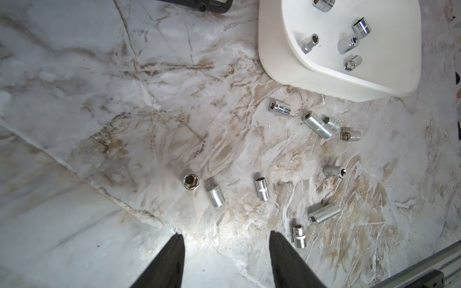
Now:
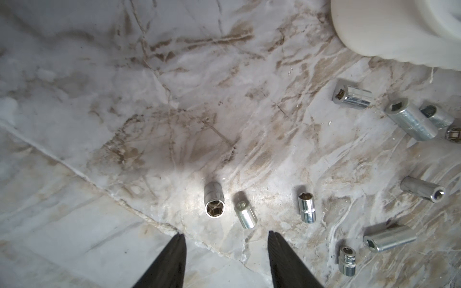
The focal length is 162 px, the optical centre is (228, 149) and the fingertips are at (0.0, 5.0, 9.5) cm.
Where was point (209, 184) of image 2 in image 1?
[184, 172]
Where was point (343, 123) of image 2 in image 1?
[278, 126]
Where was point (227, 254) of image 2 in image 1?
[201, 240]
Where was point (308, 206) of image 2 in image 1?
[262, 185]
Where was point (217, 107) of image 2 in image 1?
[190, 110]
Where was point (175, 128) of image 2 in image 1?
[157, 124]
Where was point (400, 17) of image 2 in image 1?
[294, 63]
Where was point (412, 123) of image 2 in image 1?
[318, 126]
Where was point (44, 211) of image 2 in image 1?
[11, 202]
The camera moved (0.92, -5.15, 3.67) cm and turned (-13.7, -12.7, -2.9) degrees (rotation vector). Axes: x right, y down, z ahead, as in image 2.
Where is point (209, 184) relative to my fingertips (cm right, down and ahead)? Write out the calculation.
Same point in image 1: (184, 172)
Lens distortion: small
With the camera's turn undone = (184, 172) rotated by (13.7, 12.7, 2.9) degrees = (221, 132)
Disparity in y = 132 - 184 = -52 px
Pixels from centre = 132 - 149 = -17 px
Depth = (focal length * move down - pixels from centre * move ahead) / disparity = (162 * (-5.15) - (-17) * 3.67) / (-52) = (-834.3 - (-62.39)) / (-52) = -771.91 / (-52) = 14.8 cm
Right of the camera ≈ -1.7 cm
Down from the camera ≈ 3.0 cm
Offset = (right, down, depth) - fingertips = (-1.7, 3.0, 14.8) - (0.0, 5.0, 9.5) = (-1.7, -2.0, 5.3) cm
Between the fingers? no
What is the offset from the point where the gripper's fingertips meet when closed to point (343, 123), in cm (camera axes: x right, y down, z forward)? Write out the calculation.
Same point in image 1: (278, 126)
Lens distortion: small
With the camera's turn undone = (278, 126) rotated by (13.7, 12.7, 2.9) degrees = (329, 83)
Disparity in y = 83 - 123 = -40 px
Pixels from centre = 83 - 149 = -66 px
Depth = (focal length * move down - pixels from centre * move ahead) / disparity = (162 * (-5.15) - (-66) * 3.67) / (-40) = (-834.3 - (-242.22)) / (-40) = -592.08 / (-40) = 14.8 cm
Right of the camera = (x - centre x) * depth / focal length = (343 - 228) * 14.8 / 162 = 10.5 cm
Down from the camera = (y - centre y) * depth / focal length = (123 - 149) * 14.8 / 162 = -2.4 cm
Offset = (right, down, depth) - fingertips = (10.5, -2.4, 14.8) - (0.0, 5.0, 9.5) = (10.5, -7.4, 5.3) cm
Between the fingers? no
